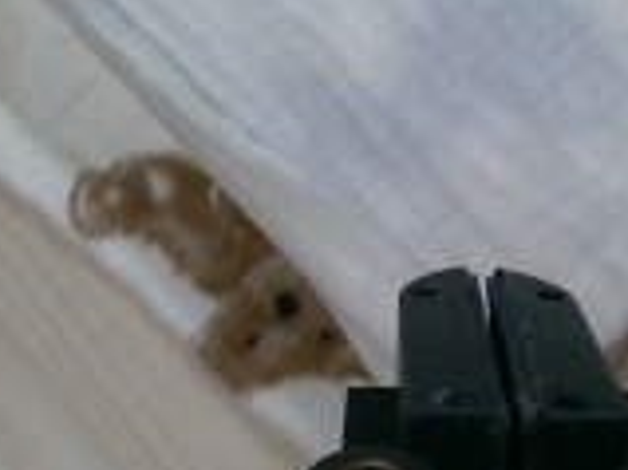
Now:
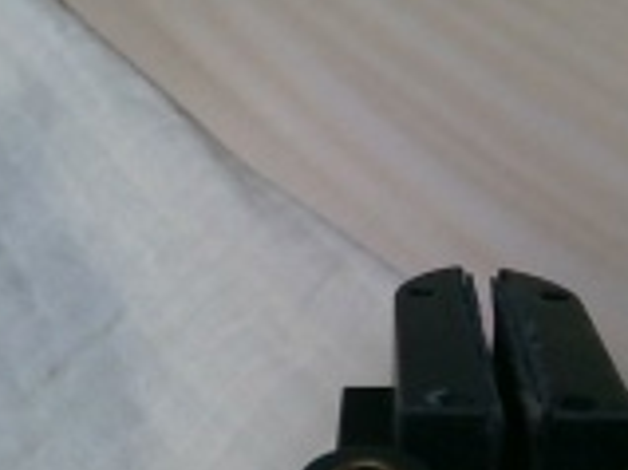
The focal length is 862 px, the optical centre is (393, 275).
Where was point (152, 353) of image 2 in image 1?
[621, 55]
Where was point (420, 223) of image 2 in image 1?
out of view
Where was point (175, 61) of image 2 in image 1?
out of view
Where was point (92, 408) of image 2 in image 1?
[589, 84]
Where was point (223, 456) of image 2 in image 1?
out of view
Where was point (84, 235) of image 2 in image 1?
out of view
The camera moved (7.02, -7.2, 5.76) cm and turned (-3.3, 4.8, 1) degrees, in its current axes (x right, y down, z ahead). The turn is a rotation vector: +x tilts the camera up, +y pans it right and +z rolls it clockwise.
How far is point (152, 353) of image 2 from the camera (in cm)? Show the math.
In image 1: (621, 55)
Lens distortion: small
Without the rotation = (621, 55) rotated by (3.3, -4.8, -1) degrees = (544, 2)
Shift in x = 544 − 152 = 392 px
Pixels from centre = 544 − 393 = 151 px
Depth = (focal length × move right − pixels from centre × move ahead) / shift = (862 × 7.02 − 151 × 5.76) / 392 = (6051.24 − 869.76) / 392 = 5181.48 / 392 = 13.2 cm
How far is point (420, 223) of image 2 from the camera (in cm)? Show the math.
In image 1: out of view, so can't triangulate
Depth by eye ≈ 14.2 cm
